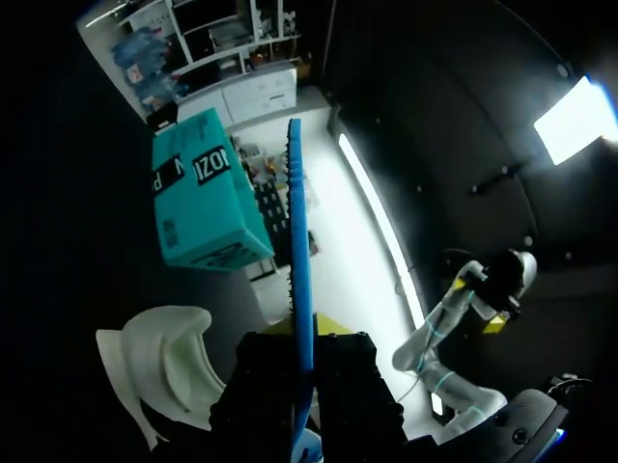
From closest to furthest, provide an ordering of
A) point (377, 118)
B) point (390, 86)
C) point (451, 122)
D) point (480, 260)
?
point (451, 122) < point (480, 260) < point (390, 86) < point (377, 118)

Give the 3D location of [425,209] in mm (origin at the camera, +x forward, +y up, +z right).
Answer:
(2923, 438, 1889)

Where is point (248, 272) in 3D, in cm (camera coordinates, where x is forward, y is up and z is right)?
(307.9, -56.4, -95.4)

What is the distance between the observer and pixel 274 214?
2.881m

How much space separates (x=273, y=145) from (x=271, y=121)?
609mm

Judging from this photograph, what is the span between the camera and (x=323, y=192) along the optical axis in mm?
3433

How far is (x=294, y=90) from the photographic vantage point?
2.598 m

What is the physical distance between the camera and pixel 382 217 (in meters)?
2.944

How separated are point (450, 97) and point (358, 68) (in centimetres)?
188.2

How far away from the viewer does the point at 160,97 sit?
1.302m

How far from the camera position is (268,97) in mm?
2589

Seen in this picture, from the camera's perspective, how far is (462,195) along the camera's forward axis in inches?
82.39

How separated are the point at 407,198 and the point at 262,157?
104.25 inches

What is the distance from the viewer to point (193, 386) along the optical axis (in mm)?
143

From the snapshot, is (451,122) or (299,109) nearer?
(451,122)

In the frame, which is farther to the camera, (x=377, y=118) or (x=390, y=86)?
(x=377, y=118)

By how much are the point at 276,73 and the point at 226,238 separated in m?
2.952

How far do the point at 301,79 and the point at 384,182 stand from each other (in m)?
2.508

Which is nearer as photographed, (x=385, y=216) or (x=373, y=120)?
(x=385, y=216)

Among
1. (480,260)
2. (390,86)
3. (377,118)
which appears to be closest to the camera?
(480,260)

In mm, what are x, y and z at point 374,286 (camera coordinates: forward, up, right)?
(3178, -830, 1069)

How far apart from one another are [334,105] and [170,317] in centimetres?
394.3

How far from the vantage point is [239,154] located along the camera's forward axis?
123.57 inches
